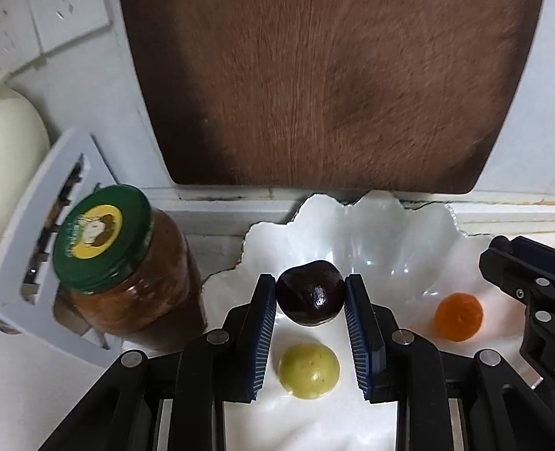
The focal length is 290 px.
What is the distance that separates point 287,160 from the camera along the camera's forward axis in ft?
0.699

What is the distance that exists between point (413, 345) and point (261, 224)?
18.6 cm

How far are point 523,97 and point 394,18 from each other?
150 millimetres

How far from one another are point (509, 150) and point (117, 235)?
0.332 metres

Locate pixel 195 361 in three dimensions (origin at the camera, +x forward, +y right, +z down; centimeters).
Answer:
(6.5, -2.1, 3.4)

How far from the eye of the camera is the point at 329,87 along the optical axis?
16.4 centimetres

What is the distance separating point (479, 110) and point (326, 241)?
0.173 metres

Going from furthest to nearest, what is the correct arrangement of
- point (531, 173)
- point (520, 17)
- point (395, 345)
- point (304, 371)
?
point (531, 173) → point (304, 371) → point (520, 17) → point (395, 345)

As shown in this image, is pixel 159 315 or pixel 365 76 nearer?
pixel 365 76

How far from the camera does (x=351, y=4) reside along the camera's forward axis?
0.120 m

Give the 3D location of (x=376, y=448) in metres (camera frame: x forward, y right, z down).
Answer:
(0.175, 0.072, 0.182)

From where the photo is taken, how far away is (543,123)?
0.577 feet

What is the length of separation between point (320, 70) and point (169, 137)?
12.2 centimetres

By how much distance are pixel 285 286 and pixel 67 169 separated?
20.9 centimetres

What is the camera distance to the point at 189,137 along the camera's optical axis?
204mm

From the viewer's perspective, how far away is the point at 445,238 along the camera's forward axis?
0.802ft

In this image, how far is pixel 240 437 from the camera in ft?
0.546

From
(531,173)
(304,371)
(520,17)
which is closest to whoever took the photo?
(520,17)

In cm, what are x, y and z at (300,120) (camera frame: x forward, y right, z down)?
(18.6, 1.5, -6.9)

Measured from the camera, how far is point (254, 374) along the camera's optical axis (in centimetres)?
6.8

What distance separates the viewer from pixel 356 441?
0.182 metres

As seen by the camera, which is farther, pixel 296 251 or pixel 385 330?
pixel 296 251

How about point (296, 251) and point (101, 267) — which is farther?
point (296, 251)
